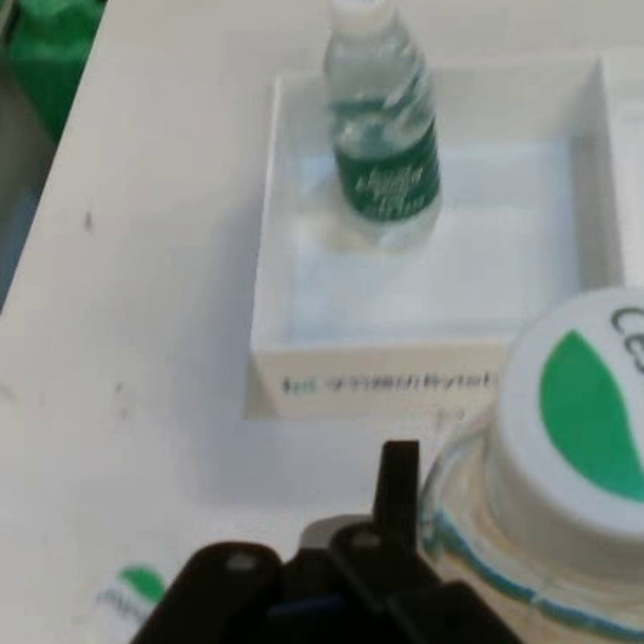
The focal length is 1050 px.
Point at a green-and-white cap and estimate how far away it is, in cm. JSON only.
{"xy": [362, 7], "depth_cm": 50.5}
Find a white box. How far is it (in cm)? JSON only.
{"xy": [555, 178], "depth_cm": 67.0}
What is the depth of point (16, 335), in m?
0.668
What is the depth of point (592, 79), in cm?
63.2
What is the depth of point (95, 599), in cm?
57.0
